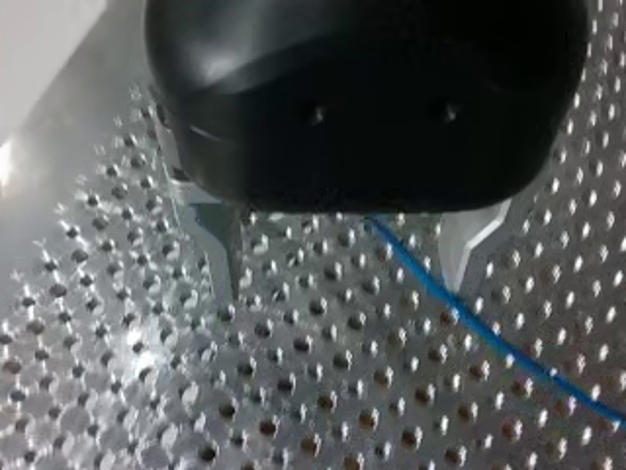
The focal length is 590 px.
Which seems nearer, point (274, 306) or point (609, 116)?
point (274, 306)

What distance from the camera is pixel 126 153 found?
0.326m

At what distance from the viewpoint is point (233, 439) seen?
0.265 metres

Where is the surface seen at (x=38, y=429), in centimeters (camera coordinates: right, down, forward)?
(-12.3, 8.7, 26.3)

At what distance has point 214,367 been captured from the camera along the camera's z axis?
277 mm

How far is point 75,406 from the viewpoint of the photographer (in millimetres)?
268

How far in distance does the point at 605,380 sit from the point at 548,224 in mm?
81

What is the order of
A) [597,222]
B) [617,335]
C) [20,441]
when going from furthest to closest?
1. [597,222]
2. [617,335]
3. [20,441]

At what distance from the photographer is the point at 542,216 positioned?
0.314 meters

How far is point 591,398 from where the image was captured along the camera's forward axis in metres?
0.274

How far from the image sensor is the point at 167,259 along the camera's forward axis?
30.0cm

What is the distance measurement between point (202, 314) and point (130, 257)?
4.9 centimetres

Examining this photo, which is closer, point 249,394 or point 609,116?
point 249,394

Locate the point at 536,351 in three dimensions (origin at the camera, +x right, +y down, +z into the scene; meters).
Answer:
(0.106, 0.055, 0.283)

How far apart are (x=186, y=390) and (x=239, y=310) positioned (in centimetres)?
4.5

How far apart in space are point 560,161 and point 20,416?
0.984 ft

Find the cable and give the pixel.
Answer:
(482, 331)

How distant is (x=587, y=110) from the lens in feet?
1.131
